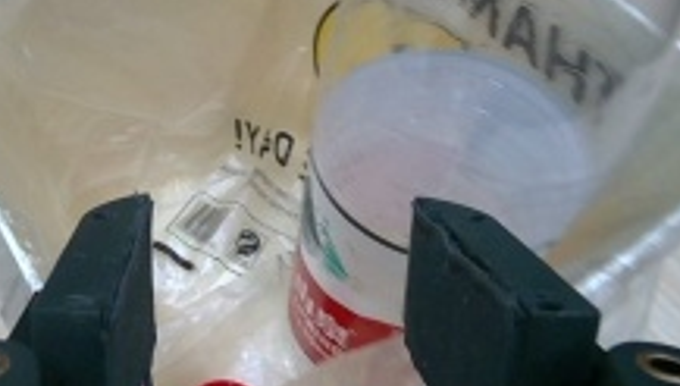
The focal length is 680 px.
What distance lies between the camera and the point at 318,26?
0.27 meters

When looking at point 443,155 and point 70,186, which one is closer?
point 443,155

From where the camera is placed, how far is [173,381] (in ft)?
0.80

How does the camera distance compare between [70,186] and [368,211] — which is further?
[70,186]

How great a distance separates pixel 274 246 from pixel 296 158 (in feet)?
0.13

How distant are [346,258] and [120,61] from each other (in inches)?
4.54

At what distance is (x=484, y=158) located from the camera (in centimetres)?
13.6

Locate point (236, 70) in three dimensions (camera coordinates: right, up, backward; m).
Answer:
(-0.042, 0.049, -0.272)

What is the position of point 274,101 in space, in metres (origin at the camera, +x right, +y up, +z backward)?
(-0.028, 0.038, -0.285)

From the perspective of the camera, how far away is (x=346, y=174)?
0.494 feet

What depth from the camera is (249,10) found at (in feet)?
0.83

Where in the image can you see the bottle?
[481, 92]

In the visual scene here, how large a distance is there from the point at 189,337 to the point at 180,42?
110 mm

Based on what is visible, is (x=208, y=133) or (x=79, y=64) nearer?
(x=79, y=64)

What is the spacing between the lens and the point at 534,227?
13.9 centimetres

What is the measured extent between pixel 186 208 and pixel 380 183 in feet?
0.51

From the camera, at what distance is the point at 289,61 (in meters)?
0.28

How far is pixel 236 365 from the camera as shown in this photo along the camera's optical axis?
25.2 centimetres
